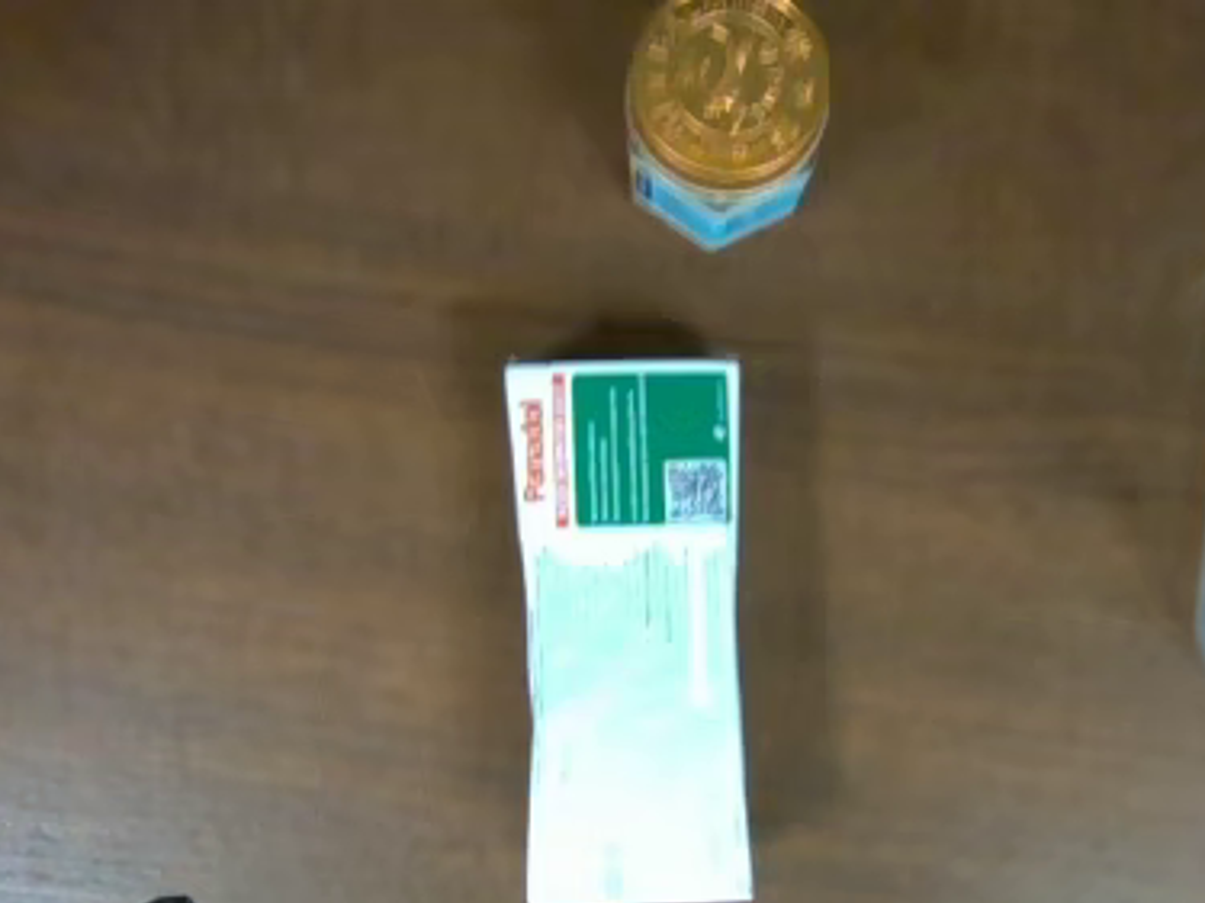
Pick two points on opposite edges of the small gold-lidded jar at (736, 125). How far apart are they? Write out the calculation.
Real span ≈ 3.8 cm
Opposite edges: (628, 125), (824, 125)
Span in the image = 824 - 628 = 196 px
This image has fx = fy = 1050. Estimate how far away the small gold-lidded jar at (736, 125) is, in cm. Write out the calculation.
Depth = focal length * real span / span in the image = 1050 * 3.8 / 196 = 20.4 cm
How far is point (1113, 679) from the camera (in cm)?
26.6
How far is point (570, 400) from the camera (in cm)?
22.5
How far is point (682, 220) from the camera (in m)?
0.24
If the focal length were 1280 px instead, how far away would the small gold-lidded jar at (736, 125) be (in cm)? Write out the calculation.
Depth = focal length * real span / span in the image = 1280 * 3.8 / 196 = 24.8 cm
